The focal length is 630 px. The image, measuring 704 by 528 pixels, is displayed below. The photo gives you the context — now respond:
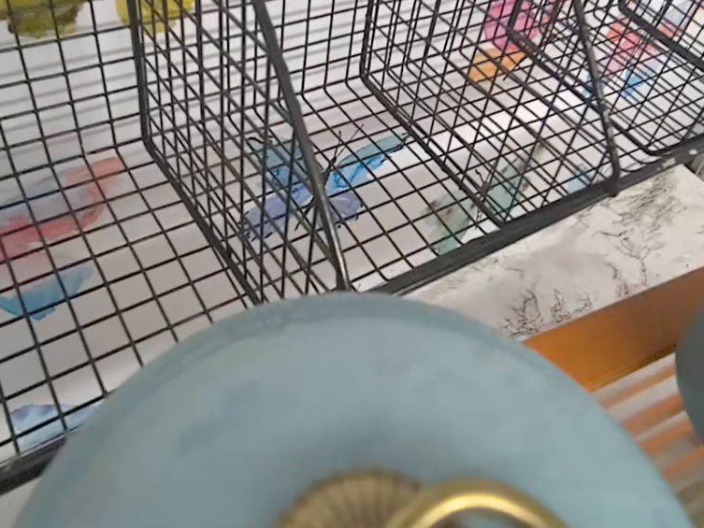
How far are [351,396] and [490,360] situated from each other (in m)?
0.017

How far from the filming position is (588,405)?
7.5 centimetres

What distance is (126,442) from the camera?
0.067 metres

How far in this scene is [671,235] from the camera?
0.697m

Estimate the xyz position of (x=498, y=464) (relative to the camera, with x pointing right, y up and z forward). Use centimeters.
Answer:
(1.5, -1.9, 6.9)

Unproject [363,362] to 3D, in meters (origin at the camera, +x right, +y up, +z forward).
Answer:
(0.001, -0.010, 0.072)

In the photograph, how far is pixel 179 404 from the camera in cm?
6.9

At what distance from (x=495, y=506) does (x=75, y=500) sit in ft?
0.136

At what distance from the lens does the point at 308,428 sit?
0.068 meters

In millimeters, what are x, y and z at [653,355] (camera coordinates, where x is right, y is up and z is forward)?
(98, -27, 212)

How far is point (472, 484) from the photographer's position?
6.3 cm

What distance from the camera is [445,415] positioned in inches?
2.78

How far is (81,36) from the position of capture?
275mm

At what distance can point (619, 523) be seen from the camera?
0.225 feet
